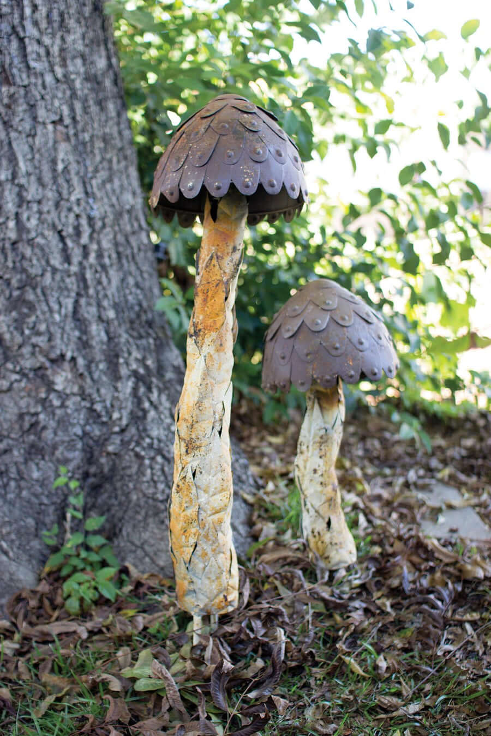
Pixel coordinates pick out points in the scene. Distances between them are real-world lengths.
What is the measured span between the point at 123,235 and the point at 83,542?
57.0 inches

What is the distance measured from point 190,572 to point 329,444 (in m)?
0.74

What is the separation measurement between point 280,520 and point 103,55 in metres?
2.39

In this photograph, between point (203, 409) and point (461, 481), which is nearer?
point (203, 409)

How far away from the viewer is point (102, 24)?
8.36ft

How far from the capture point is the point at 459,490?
336 centimetres

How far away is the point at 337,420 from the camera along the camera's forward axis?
2.19m

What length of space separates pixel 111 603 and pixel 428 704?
49.5 inches

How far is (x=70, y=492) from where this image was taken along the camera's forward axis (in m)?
2.42

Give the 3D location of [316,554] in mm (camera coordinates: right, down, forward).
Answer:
(298, 786, 2275)

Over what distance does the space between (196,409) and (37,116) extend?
1.53m

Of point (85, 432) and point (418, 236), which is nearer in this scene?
point (85, 432)

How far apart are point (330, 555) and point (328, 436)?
514 mm

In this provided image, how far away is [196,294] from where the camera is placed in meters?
1.82

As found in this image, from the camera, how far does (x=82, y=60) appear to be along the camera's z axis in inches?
96.2

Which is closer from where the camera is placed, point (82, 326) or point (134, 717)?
point (134, 717)

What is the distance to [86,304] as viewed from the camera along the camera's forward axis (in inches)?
97.0

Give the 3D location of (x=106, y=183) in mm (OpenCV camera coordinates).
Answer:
(-653, -869, 2539)

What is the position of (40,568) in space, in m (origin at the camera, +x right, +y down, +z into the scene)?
(-0.89, 0.87, 2.33)

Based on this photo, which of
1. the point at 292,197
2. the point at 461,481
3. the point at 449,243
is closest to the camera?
the point at 292,197

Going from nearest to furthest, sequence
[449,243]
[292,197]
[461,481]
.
1. [292,197]
2. [449,243]
3. [461,481]

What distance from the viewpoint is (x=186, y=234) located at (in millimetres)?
3203

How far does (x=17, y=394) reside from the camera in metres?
2.36
